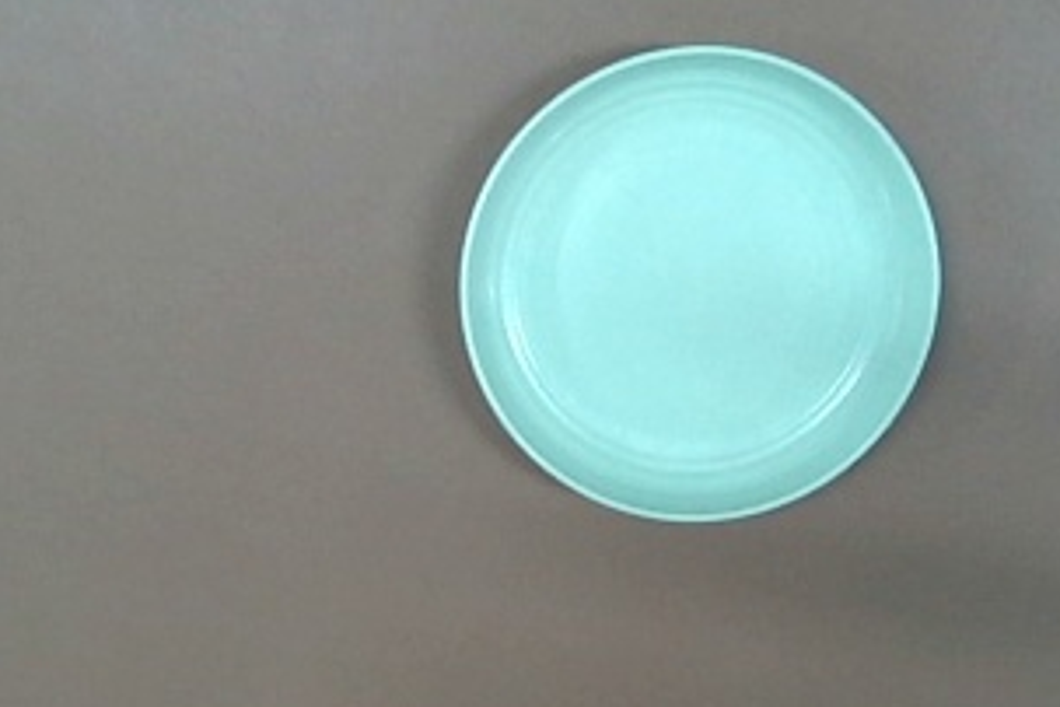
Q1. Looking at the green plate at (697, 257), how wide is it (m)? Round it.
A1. 0.20 m

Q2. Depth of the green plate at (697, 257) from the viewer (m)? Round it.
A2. 0.59 m

